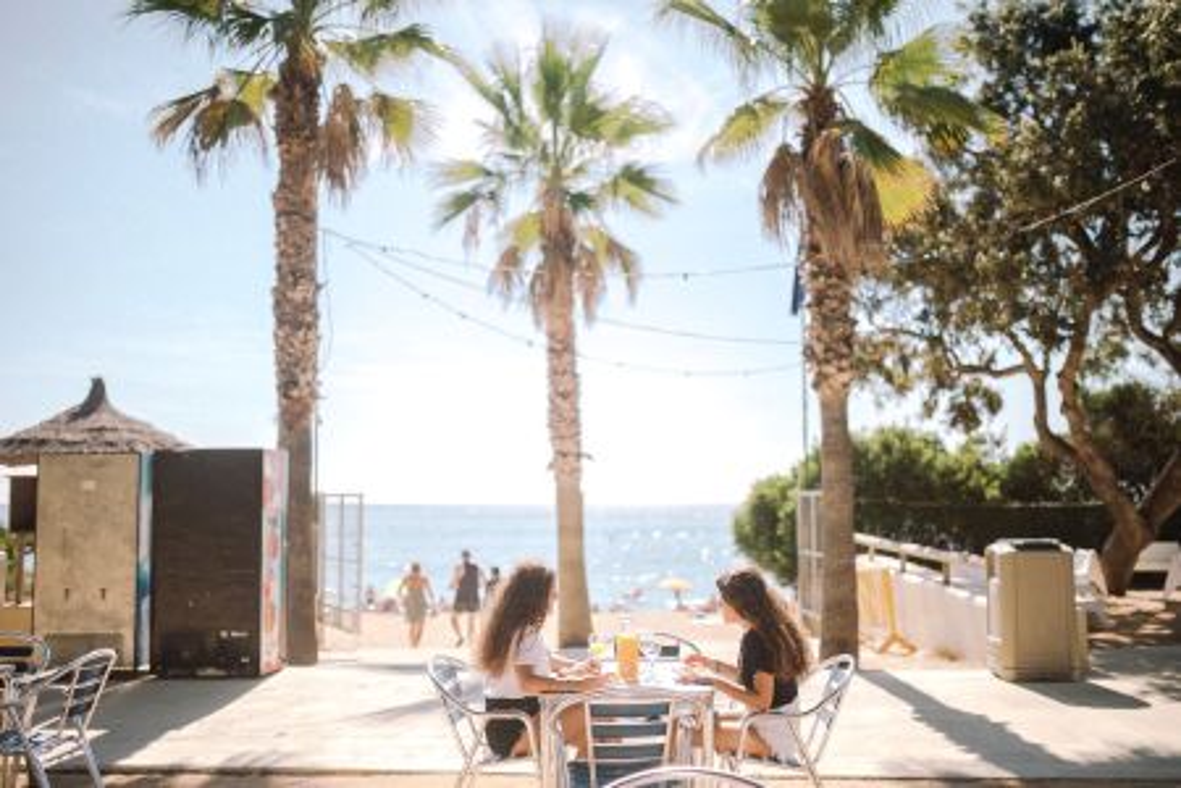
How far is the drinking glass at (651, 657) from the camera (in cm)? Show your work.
Edges: (651, 633), (651, 681)
True span ≈ 25.6 cm
Apparent span = 681 − 633 = 48 px
Focal length ≈ 1210 px
Distance = focal length × true span / apparent span = 1210 × 25.6 / 48 = 645.3 cm
